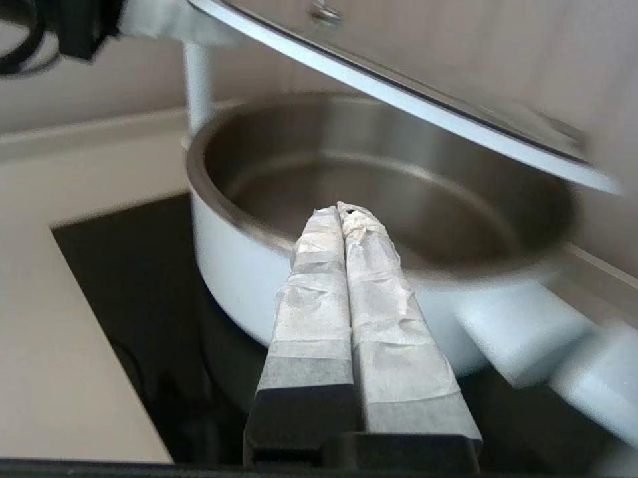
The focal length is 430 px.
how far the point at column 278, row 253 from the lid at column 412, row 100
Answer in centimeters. Looks like 11.7 cm.
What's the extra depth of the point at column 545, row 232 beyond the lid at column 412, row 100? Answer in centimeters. Something like 12.3 cm.
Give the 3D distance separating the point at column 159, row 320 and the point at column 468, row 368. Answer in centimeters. 24.1 cm or so.
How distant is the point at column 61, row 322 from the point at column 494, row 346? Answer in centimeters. 31.0 cm
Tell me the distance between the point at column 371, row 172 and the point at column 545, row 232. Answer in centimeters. Roughly 21.2 cm.
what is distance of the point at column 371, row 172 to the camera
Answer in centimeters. The camera is 49.6 cm from the point at column 371, row 172.
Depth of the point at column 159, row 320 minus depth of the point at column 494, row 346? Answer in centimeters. 8.1 cm farther.
